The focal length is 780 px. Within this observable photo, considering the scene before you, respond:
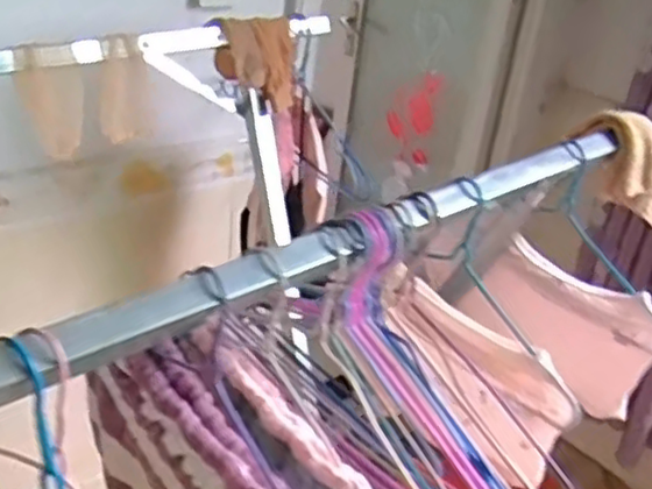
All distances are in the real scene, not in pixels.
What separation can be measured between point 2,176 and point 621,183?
33.67 inches

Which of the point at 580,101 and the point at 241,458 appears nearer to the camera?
the point at 241,458

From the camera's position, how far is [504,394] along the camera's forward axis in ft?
2.283

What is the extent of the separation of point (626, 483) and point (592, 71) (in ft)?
3.519

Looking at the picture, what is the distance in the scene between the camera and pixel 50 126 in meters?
0.914

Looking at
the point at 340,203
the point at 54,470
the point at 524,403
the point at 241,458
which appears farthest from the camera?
the point at 340,203

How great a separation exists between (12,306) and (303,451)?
2.602 ft

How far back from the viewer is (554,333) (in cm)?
85.9

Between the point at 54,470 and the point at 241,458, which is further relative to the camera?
the point at 241,458

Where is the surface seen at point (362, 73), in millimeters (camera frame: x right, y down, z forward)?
(108, -501, 2286)

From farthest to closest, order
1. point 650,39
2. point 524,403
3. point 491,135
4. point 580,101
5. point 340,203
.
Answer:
point 491,135 > point 580,101 > point 650,39 > point 340,203 > point 524,403

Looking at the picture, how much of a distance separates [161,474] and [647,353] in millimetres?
490

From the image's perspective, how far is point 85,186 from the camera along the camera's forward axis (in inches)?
48.29

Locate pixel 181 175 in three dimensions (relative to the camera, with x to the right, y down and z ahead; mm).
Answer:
(-245, -117, 1322)

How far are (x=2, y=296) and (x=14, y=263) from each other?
0.052 m

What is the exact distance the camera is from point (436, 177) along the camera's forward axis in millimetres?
2154

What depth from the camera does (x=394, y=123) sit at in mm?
2206

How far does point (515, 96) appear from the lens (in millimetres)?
1910

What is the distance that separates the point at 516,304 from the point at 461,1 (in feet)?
4.032

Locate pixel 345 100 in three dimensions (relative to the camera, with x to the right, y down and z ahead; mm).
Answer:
(59, -437, 2371)

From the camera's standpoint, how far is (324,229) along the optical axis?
0.576 metres

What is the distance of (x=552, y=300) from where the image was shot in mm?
841

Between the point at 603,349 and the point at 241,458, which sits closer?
the point at 241,458
